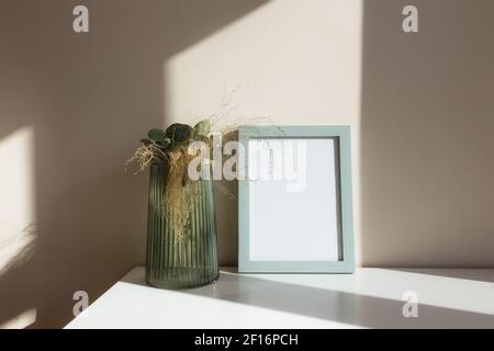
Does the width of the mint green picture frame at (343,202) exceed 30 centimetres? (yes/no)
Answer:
No
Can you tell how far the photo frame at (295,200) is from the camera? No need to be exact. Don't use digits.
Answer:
One hundred six centimetres
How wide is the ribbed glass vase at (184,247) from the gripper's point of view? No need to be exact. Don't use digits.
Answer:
Eleven centimetres
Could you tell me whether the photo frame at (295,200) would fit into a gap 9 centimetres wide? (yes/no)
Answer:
No
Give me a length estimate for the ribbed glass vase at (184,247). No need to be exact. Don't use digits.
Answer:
Nineteen centimetres
